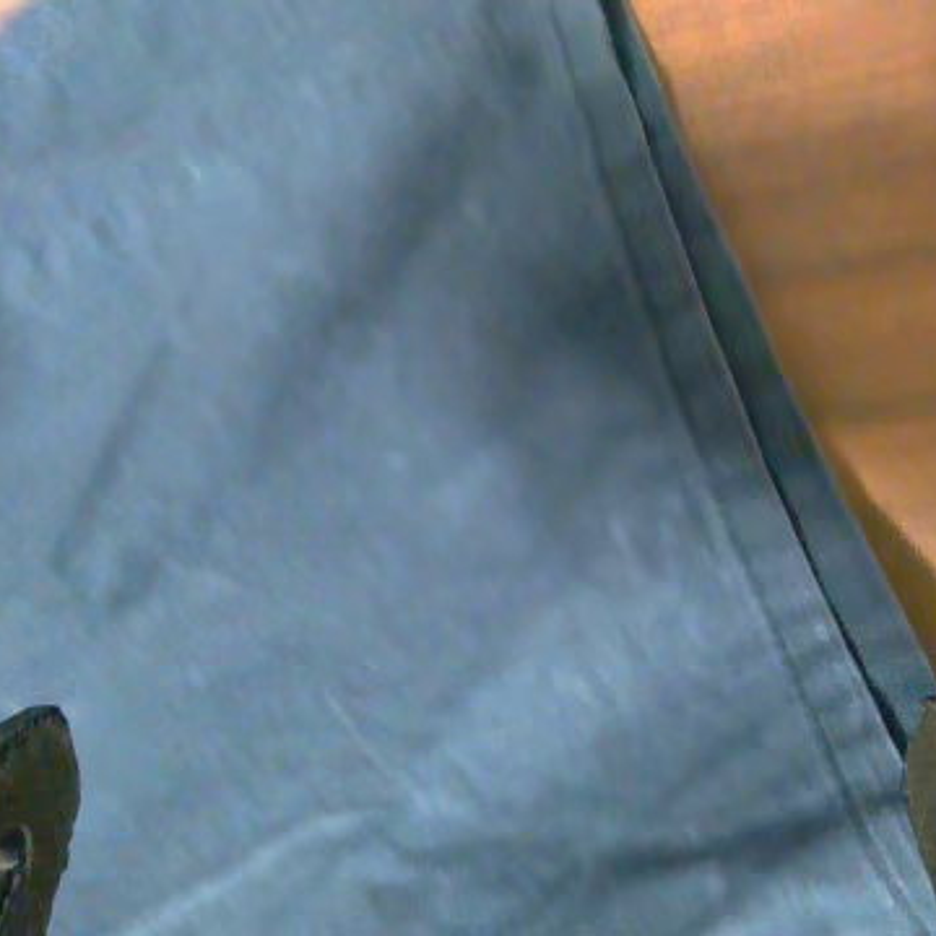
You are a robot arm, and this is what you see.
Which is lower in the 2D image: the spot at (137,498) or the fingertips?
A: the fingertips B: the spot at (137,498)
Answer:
A
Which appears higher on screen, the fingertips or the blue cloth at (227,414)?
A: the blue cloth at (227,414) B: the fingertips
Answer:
A
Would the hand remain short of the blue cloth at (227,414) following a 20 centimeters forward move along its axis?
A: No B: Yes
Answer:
A
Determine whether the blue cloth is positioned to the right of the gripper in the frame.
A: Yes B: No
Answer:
B
